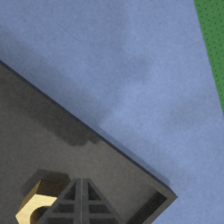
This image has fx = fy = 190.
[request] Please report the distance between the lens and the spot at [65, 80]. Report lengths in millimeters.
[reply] 131
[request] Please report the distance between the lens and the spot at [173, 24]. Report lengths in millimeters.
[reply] 138
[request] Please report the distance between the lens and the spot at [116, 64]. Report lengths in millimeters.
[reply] 135
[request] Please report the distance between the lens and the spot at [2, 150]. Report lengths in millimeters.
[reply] 127
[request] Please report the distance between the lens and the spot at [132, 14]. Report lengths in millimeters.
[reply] 132
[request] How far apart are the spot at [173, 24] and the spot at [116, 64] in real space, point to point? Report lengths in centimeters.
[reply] 4.2
